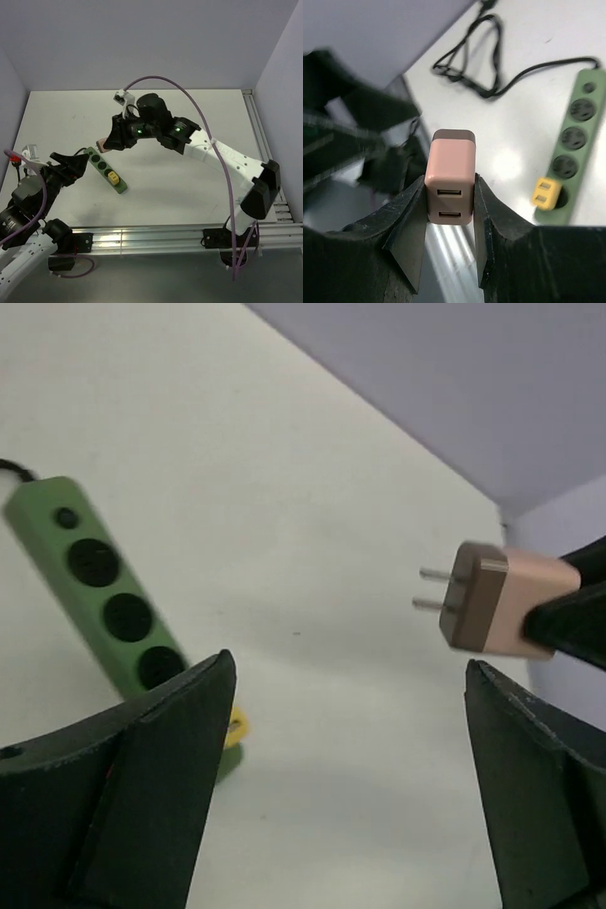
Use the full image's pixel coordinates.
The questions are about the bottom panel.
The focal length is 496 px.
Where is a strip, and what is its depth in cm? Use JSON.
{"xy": [100, 587], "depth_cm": 34.3}
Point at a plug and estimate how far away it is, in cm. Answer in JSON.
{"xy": [491, 599], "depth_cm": 18.4}
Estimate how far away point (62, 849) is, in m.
0.067
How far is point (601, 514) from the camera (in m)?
0.935
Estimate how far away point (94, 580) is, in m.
0.340
